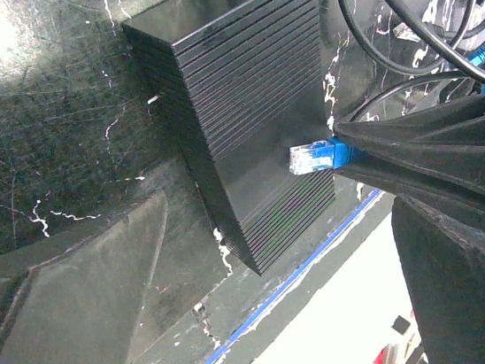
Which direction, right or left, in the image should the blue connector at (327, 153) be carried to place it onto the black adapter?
Left
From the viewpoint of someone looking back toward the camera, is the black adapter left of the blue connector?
No
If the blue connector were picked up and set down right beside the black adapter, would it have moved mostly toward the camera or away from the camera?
Toward the camera
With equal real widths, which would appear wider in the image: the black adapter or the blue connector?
The black adapter
